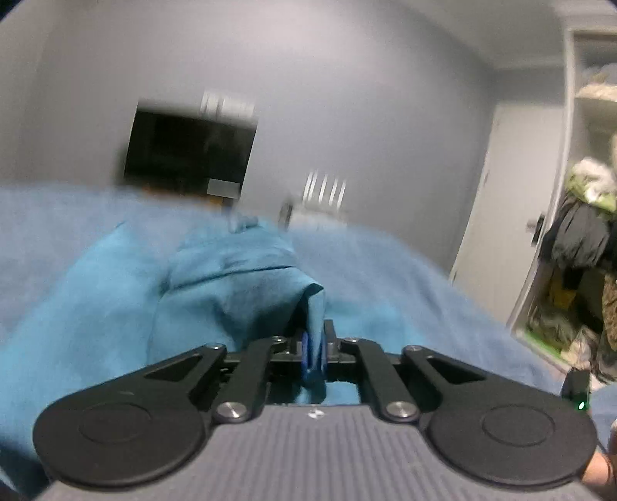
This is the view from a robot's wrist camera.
- Tell me the distance from the camera to the pale door seen at (501, 215). Round it. Say it as you would aloud.
- Two hundred twenty-eight centimetres
- depth check: pixel (542, 282) vs pixel (450, 224), which is farther
- Pixel (450, 224)
- In this picture, how far from the camera is pixel (485, 103)? Round it. Say it as you would aloud.
- Two hundred twenty-seven centimetres
- How far is pixel (525, 152) from me, looking through this camera? Round it. Say it as you would aloud.
- Two hundred four centimetres
- In this picture, how far from the camera is pixel (409, 208)? Round it. Say it as you would aloud.
- Two hundred thirty centimetres
- what depth is pixel (408, 151) at
Round it. Say it as you would aloud.
- Two hundred thirteen centimetres
